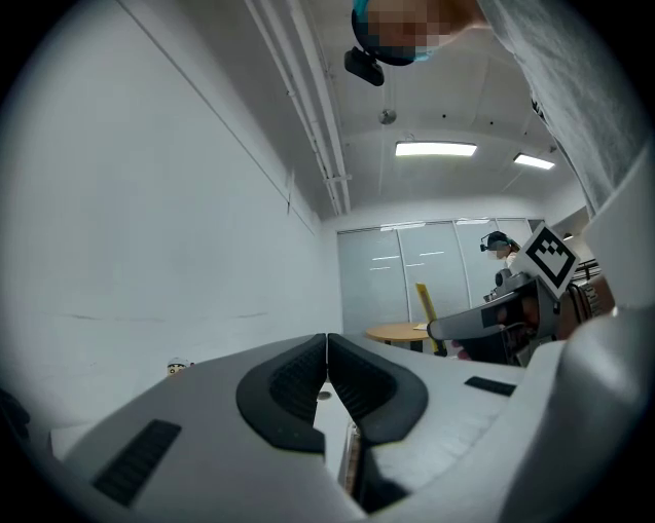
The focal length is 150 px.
point (223, 269) depth value	0.7 m
sensor-to-point (305, 247) distance	1.9 m
depth diff point (424, 318) - point (411, 148)	0.6 m
measured depth of point (399, 335)	1.5 m
real distance point (399, 335) to point (334, 297)	1.2 m
d(point (305, 247), point (411, 148))	1.8 m
3D dist point (424, 318) to point (223, 269)	2.6 m
